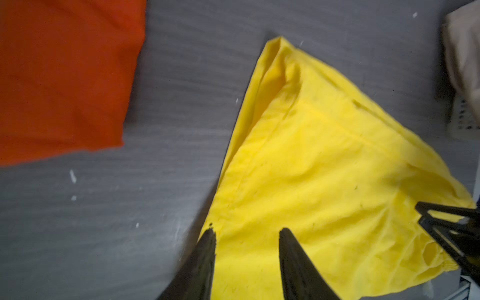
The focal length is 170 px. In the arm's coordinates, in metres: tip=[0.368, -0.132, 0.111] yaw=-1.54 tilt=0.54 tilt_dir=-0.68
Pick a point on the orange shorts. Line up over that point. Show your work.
Orange shorts: pixel (65, 77)
Where the gripper would land: (210, 187)
Gap right in the image ≈ -0.095 m
Gap up in the image ≈ 0.088 m
Image right, in the arm's axes = (cos(yaw), sin(yaw)) = (cos(-1.54), sin(-1.54)) = (0.031, -1.000)
Image up, in the arm's axes = (-sin(yaw), cos(yaw)) = (1.000, 0.031)
Move = gap right × image right + gap up × image up = -0.095 × (0.031, -1.000) + 0.088 × (1.000, 0.031) = (0.085, 0.098) m
New position = tip + move = (0.368, -0.132) + (0.085, 0.098) = (0.453, -0.034) m
Length of the move = √(0.085² + 0.098²) = 0.130 m
Already lined up (within 0.02 m)? 0.130 ≥ 0.02, so no
